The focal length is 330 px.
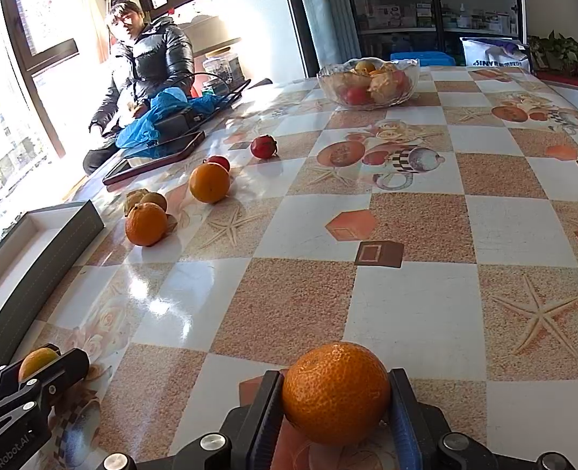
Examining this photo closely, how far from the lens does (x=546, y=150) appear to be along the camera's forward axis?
8.54 inches

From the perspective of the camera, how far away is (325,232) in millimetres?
201

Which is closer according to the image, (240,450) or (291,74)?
(240,450)

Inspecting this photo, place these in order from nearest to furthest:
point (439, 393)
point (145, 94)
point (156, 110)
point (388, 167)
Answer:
point (439, 393), point (388, 167), point (156, 110), point (145, 94)

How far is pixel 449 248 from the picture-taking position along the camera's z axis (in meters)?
0.16

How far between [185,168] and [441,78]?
1.265 ft

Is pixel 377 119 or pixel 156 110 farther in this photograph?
pixel 156 110

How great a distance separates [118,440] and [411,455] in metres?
0.14

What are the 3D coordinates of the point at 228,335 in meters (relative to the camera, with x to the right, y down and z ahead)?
(-0.031, 0.049, 0.158)

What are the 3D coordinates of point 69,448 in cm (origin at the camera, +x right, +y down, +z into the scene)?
(-12.9, 10.7, 12.6)

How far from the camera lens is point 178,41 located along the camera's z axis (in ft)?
4.21

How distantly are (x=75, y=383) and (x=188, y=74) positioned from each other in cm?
150.4

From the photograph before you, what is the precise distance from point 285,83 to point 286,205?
1.471 feet

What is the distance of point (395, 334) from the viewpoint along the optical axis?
0.13 meters

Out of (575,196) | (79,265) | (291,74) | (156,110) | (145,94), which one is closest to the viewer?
(575,196)

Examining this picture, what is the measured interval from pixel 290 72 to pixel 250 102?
1.10 meters

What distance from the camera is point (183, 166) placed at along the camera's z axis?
0.37m

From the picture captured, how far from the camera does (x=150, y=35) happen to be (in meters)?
1.22

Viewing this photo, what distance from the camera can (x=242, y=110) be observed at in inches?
19.74

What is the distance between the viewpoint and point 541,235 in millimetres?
150

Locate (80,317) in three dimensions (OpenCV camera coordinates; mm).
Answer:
(-161, 54, 212)

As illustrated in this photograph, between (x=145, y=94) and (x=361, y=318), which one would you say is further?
(x=145, y=94)

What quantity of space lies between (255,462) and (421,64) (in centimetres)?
148.3
